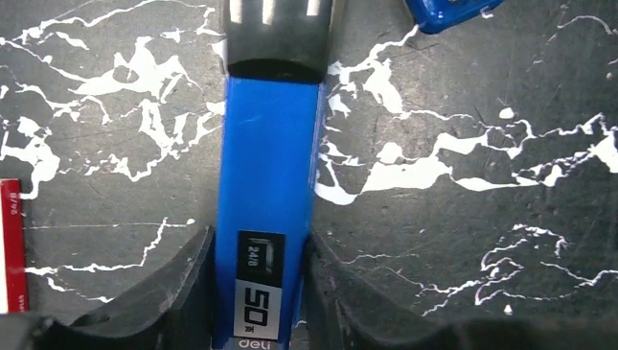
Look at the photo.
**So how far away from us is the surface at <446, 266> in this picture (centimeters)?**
15.7 centimeters.

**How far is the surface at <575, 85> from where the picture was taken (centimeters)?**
15.7 centimeters.

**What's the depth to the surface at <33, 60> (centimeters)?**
14.2 centimeters.

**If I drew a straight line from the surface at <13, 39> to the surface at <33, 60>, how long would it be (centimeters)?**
1.0 centimeters.

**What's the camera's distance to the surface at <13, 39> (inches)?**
5.6 inches.

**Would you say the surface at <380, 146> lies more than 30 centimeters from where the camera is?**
No.

